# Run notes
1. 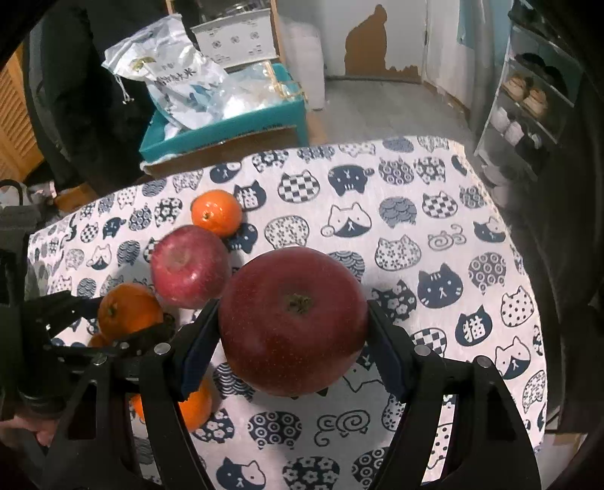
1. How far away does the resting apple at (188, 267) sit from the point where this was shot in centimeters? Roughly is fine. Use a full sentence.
The camera sees the resting apple at (188, 267) at a depth of 15 centimeters.
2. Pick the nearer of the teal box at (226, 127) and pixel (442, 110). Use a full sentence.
Comparing how far the teal box at (226, 127) and pixel (442, 110) are from the camera, the nearer is the teal box at (226, 127).
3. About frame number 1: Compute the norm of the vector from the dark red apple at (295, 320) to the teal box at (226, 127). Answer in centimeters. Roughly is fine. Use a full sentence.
The distance of the dark red apple at (295, 320) from the teal box at (226, 127) is about 41 centimeters.
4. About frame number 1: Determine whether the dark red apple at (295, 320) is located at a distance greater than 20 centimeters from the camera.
no
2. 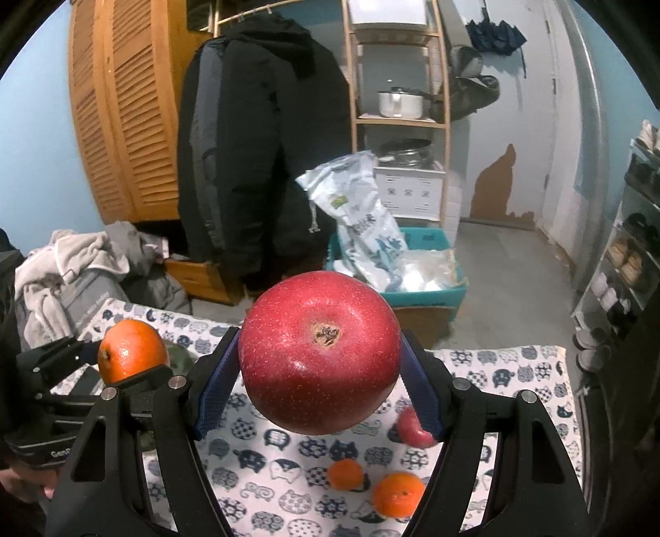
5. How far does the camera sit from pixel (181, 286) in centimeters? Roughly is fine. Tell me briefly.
In camera coordinates, pixel (181, 286) has a depth of 104 centimeters.
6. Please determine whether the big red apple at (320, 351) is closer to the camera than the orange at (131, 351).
yes
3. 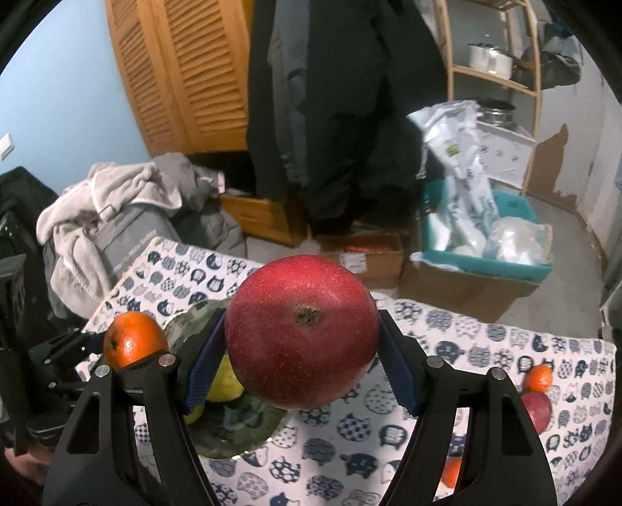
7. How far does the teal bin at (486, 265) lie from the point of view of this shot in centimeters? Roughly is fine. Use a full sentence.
Relative to the camera, the teal bin at (486, 265) sits at a depth of 38 centimeters.
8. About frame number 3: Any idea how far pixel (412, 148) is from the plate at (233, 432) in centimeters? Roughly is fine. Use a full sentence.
The distance from pixel (412, 148) to the plate at (233, 432) is 61 centimeters.
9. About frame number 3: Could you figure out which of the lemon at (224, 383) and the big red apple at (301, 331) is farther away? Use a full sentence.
Between the big red apple at (301, 331) and the lemon at (224, 383), the one that lies farther from the camera is the lemon.
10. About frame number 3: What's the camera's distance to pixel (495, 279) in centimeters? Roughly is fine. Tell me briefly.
Pixel (495, 279) lies at roughly 39 centimeters from the camera.
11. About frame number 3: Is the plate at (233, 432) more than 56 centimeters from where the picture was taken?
no
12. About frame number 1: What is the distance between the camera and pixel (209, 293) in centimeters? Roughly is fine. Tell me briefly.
The image puts pixel (209, 293) at a depth of 16 centimeters.
